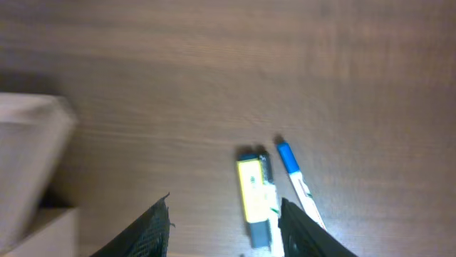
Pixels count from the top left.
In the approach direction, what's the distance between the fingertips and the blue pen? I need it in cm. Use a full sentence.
Along where the gripper points, the separation between its tips and the blue pen is 16.0 centimeters.

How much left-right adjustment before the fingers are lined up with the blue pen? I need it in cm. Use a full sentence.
The sideways correction needed to align the end effector with the blue pen is 9.4 centimeters right.

